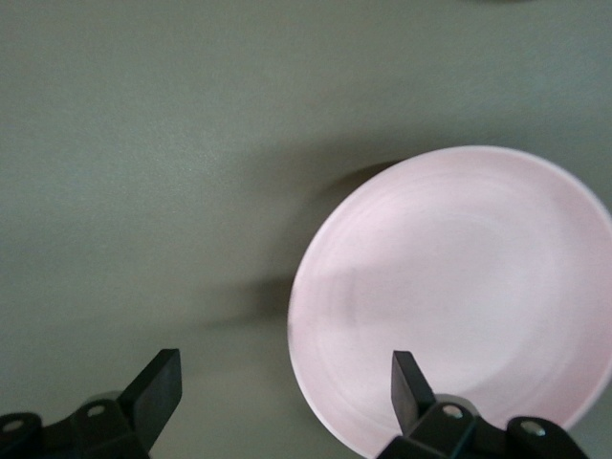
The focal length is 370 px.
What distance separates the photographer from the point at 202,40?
0.205 meters

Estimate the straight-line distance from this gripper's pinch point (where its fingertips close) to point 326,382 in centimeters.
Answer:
7.5

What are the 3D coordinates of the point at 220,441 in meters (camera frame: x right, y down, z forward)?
(-0.061, 0.143, 0.253)

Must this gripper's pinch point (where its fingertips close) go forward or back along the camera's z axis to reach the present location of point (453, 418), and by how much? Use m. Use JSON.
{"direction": "back", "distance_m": 0.062}

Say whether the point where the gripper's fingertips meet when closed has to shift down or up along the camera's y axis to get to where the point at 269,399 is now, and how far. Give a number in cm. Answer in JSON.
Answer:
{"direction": "down", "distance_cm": 4.9}

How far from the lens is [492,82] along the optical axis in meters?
0.216

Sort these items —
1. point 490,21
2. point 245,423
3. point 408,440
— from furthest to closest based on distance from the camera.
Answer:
point 245,423, point 490,21, point 408,440

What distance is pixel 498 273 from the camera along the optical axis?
0.233 meters

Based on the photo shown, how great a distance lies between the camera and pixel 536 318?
0.782 feet

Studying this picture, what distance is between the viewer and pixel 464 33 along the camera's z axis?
0.210m

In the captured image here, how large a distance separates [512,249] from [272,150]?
16.0 cm

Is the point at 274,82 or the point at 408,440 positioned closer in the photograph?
the point at 408,440

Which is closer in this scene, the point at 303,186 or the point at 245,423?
the point at 303,186

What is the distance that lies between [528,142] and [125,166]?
242 mm

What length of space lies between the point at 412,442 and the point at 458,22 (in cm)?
21.7

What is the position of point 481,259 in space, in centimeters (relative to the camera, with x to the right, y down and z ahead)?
(10.8, 1.6, 23.1)

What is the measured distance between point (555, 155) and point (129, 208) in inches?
10.28

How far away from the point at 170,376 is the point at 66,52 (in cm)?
18.6

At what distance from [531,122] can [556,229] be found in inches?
2.59

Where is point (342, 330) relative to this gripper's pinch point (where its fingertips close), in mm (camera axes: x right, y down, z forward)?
(32, -1, 68)

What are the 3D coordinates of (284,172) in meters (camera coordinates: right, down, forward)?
(-0.015, -0.036, 0.221)

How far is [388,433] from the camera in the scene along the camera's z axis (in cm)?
24.2

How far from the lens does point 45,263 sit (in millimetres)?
225

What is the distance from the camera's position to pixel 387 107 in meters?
0.216

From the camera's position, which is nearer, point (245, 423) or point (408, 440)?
point (408, 440)

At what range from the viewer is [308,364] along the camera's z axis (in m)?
0.223

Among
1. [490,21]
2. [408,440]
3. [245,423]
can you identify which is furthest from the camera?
[245,423]
